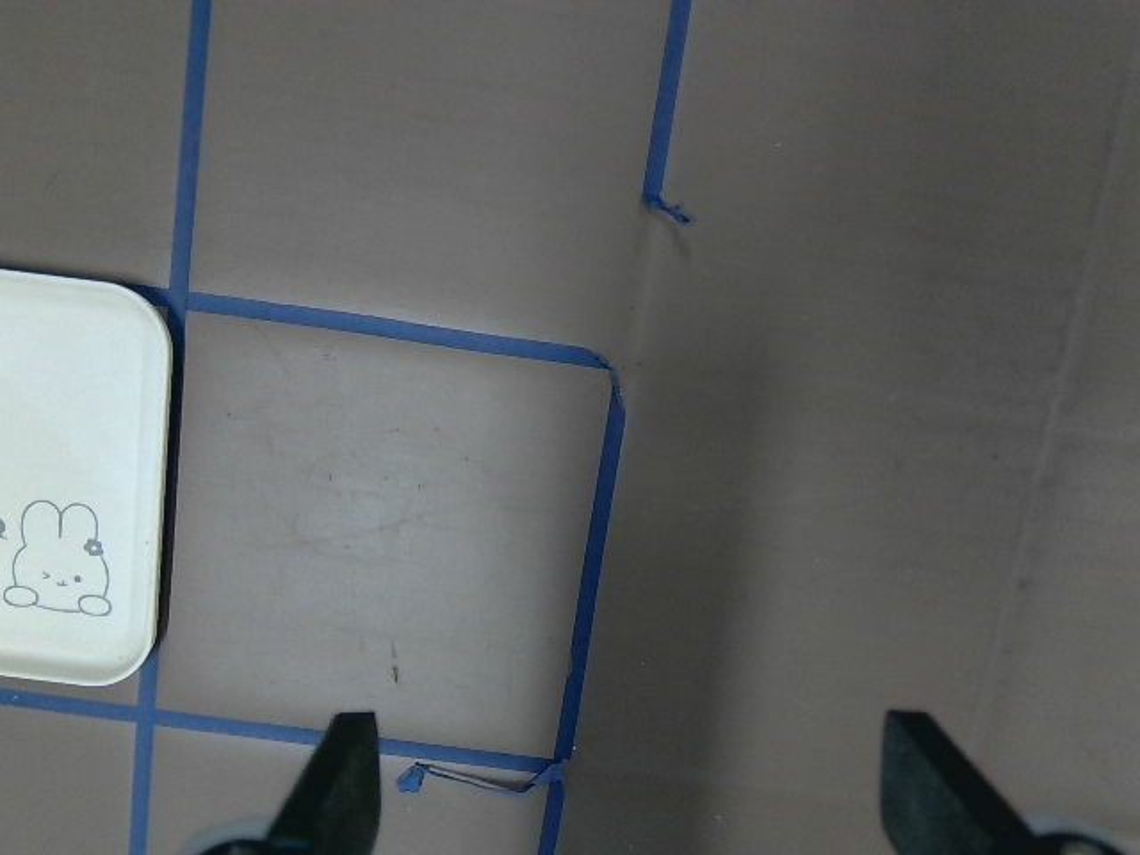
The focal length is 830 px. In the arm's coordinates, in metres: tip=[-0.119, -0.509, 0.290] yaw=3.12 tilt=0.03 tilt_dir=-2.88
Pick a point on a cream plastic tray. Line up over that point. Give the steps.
Cream plastic tray: pixel (84, 346)
Spot straight below the gripper: (586, 478)
Error right in the image ≈ -0.267 m
Error up in the image ≈ 0.077 m
Image right, in the arm's axes = (cos(yaw), sin(yaw)) = (cos(3.12), sin(3.12)) = (-1.000, 0.022)
Image up, in the arm's axes = (-sin(yaw), cos(yaw)) = (-0.022, -1.000)
Move = error right · image right + error up · image up = -0.267 · (-1.000, 0.022) + 0.077 · (-0.022, -1.000) = (0.265, -0.083) m
Goal = tip + move = (-0.119, -0.509) + (0.265, -0.083) = (0.146, -0.592) m
Length of the move = √(0.265² + (-0.083)²) = 0.278 m
Lined up already (within 0.02 m)? 0.278 ≥ 0.02, so no
